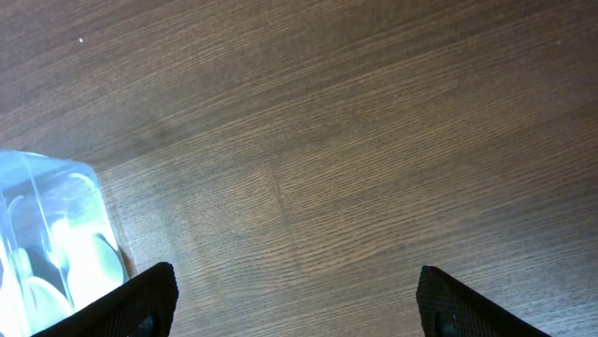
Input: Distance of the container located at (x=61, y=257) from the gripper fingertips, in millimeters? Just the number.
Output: 286
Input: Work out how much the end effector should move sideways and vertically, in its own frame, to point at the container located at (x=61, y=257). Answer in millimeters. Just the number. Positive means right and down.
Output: [-217, 119]
